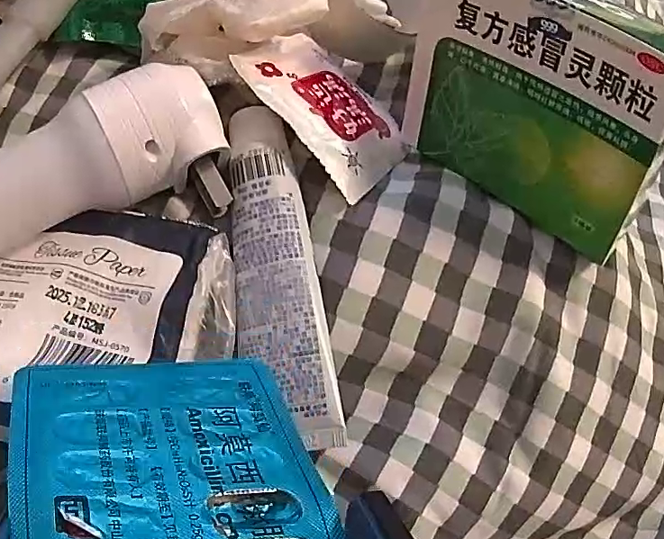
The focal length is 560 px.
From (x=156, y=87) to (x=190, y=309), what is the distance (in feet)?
0.232

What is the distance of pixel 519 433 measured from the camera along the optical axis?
0.172 m

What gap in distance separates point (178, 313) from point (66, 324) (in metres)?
0.035

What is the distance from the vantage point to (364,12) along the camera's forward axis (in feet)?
0.703

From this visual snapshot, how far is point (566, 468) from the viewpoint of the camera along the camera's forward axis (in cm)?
16.9

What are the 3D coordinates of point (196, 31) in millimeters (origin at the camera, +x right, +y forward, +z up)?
(-40, 169, 80)

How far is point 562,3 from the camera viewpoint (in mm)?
144

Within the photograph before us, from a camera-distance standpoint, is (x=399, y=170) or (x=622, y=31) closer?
(x=622, y=31)

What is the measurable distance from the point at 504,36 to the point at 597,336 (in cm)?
10.3

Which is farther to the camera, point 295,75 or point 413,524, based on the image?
point 295,75

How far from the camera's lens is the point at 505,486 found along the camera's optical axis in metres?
0.167

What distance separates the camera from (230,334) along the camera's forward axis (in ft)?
0.522

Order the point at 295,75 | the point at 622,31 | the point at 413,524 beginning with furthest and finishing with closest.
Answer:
the point at 295,75, the point at 413,524, the point at 622,31

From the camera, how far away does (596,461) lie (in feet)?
0.563

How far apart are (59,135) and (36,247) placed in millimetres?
39

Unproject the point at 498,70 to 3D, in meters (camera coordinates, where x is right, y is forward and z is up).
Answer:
(0.057, 0.169, 0.065)

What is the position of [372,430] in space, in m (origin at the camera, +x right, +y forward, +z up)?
(0.014, 0.172, -0.050)

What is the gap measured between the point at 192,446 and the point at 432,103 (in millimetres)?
144

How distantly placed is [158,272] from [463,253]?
0.326ft

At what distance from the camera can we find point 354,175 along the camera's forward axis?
0.184 m

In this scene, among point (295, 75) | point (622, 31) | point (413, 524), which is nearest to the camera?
point (622, 31)

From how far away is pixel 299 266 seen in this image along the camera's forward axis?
0.544 feet

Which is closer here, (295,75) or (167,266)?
(167,266)
